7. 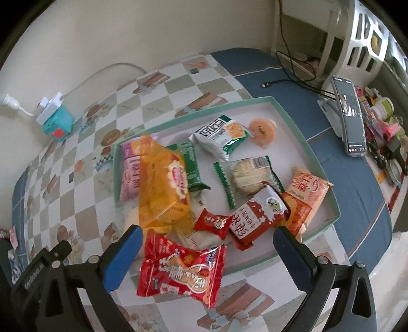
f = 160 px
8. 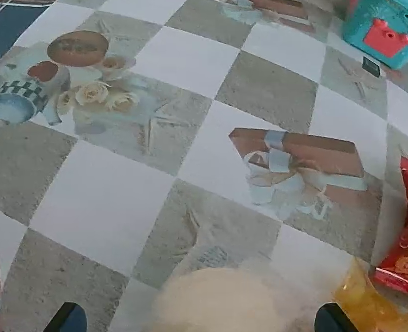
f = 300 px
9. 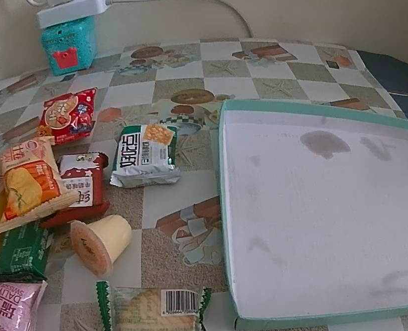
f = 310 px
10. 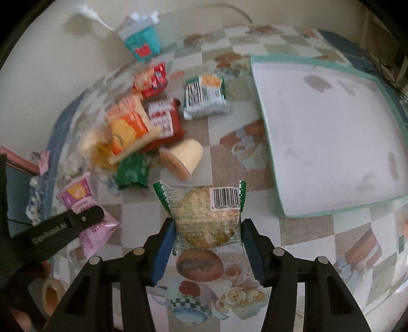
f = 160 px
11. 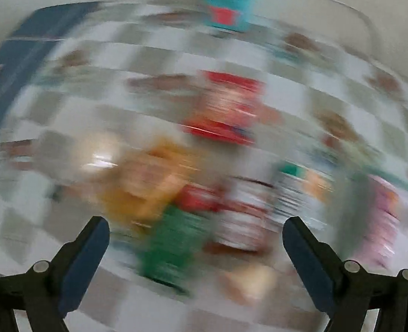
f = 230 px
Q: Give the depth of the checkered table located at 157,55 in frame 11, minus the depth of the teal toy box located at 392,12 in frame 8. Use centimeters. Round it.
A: 11
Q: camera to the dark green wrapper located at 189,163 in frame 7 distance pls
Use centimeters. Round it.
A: 20
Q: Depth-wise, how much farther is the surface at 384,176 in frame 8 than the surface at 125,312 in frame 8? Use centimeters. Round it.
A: 6
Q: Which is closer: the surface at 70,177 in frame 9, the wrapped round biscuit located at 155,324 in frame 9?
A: wrapped round biscuit located at 155,324 in frame 9
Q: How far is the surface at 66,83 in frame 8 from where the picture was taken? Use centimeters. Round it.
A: 19
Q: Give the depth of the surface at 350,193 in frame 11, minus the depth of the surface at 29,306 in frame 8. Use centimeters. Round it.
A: 11
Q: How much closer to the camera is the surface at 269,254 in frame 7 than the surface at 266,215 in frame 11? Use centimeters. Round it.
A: 3
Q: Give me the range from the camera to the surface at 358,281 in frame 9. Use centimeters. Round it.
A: 20
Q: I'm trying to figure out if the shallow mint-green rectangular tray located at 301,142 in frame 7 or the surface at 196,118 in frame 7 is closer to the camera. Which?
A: shallow mint-green rectangular tray located at 301,142 in frame 7
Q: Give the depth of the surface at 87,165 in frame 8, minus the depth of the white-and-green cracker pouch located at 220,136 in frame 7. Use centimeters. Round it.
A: -4
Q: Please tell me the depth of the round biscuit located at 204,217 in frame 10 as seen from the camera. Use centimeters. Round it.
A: 11
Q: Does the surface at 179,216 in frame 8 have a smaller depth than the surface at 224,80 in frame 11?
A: Yes.
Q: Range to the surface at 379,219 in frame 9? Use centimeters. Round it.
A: 25
